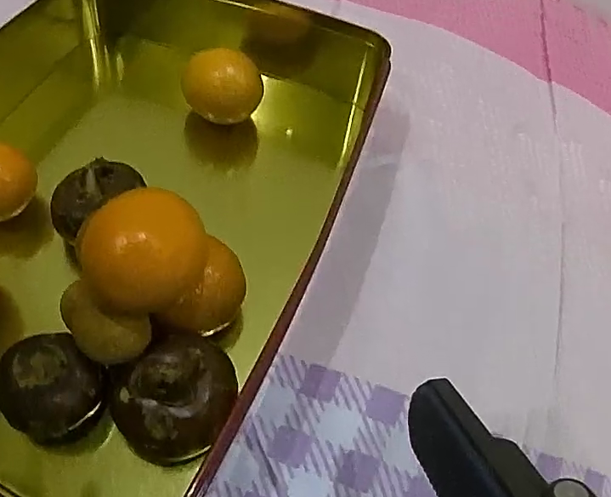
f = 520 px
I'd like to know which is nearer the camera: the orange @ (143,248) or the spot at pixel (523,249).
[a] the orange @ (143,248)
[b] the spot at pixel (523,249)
a
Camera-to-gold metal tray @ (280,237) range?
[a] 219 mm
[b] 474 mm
a
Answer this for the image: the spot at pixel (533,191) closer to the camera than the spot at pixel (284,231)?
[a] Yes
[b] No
b
